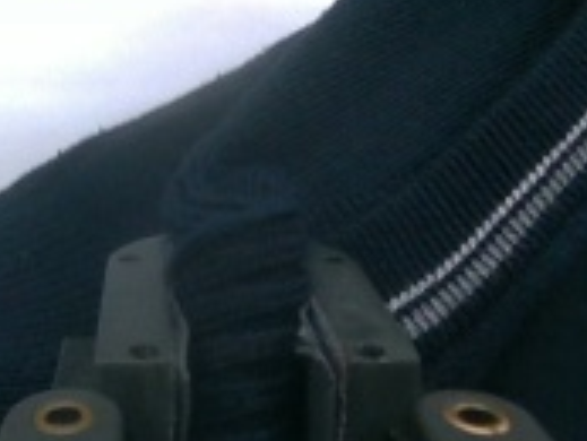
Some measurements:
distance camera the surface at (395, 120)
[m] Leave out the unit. 0.168
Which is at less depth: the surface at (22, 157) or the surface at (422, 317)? surface at (422, 317)
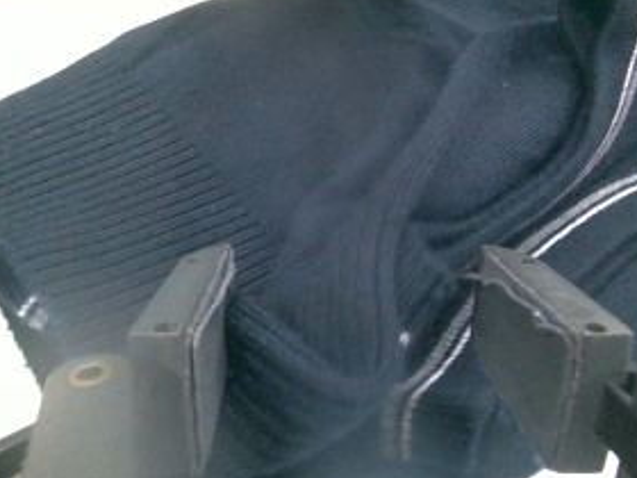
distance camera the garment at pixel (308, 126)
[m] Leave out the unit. 0.174
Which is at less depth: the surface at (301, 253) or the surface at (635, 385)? surface at (635, 385)
